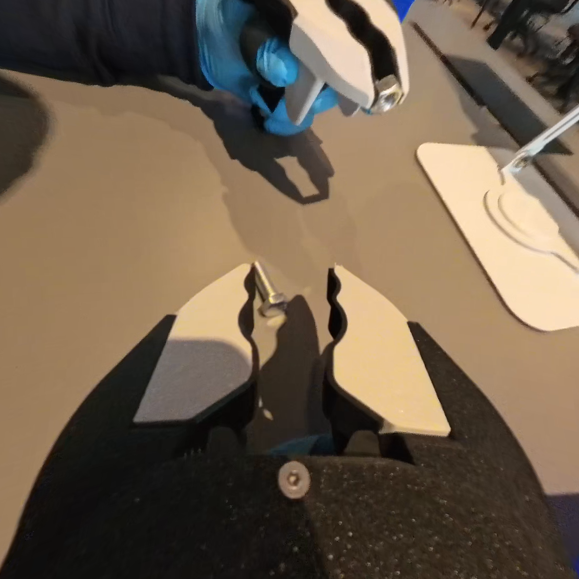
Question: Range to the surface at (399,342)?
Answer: 8.6 centimetres

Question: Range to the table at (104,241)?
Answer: 17.9 centimetres

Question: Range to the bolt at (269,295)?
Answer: 17.4 centimetres

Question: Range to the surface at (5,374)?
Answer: 13.6 centimetres

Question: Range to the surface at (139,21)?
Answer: 21.5 centimetres

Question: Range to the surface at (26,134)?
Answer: 20.5 centimetres

